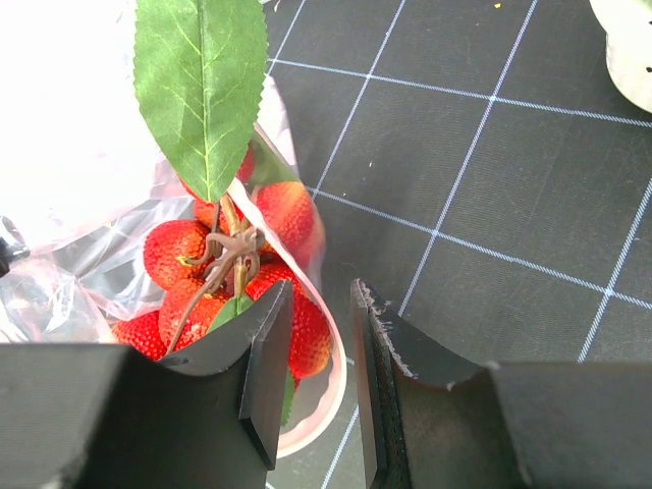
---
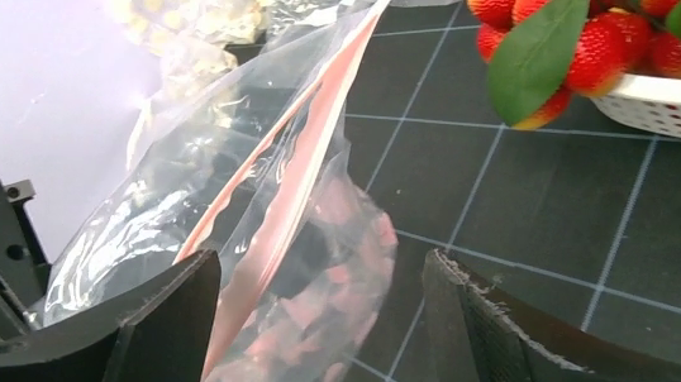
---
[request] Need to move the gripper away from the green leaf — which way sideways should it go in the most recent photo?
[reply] Left
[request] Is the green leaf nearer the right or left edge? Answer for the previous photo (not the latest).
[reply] Left
